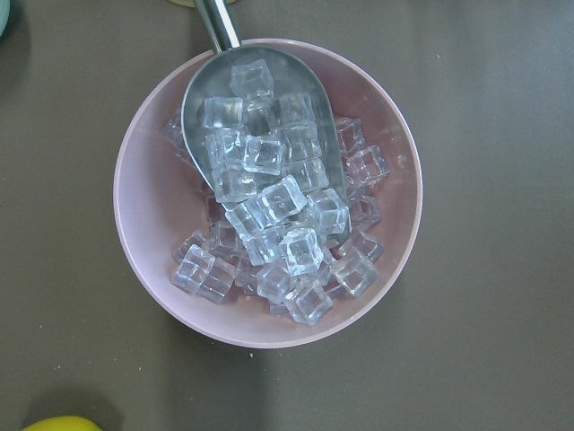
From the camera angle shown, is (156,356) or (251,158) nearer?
(251,158)

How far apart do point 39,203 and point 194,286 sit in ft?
0.611

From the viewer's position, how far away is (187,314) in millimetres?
270

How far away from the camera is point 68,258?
36.9cm

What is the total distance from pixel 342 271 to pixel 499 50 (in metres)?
0.243

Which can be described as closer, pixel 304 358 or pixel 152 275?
pixel 152 275

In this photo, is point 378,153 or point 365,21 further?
point 365,21

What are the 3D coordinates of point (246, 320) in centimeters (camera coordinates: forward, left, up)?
(29.5, 3.0, -7.5)

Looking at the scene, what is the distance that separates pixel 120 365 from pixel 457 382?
0.289m

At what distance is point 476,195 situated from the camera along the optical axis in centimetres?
35.3

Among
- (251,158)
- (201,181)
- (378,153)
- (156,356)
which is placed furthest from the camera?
(156,356)

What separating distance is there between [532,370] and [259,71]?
1.058 ft

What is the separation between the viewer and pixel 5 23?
38.2cm

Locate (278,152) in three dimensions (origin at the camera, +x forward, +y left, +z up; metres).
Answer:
(0.273, 0.006, 0.041)

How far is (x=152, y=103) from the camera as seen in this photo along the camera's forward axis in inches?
10.81

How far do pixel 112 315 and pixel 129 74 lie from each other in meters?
0.216

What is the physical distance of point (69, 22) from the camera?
38.0cm

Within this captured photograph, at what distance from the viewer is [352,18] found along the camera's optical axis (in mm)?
366

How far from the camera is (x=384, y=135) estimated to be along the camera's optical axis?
11.37 inches

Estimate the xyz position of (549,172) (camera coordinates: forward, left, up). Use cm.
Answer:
(35.0, -22.1, 3.5)

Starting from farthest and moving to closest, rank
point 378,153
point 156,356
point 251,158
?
point 156,356
point 378,153
point 251,158

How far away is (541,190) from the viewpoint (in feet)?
1.148

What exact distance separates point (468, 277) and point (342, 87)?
0.192m
